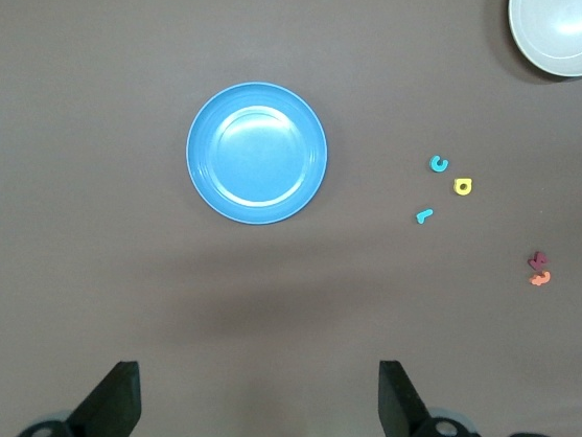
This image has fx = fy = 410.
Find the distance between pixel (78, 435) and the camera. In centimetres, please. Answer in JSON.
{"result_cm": 11.0}

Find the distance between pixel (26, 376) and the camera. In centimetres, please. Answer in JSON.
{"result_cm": 63.2}

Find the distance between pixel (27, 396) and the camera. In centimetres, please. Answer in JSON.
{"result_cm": 63.8}

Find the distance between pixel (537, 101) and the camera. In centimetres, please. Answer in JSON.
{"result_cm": 60.3}

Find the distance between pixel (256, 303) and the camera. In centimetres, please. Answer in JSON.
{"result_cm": 63.2}

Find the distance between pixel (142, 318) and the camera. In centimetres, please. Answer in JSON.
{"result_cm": 62.6}

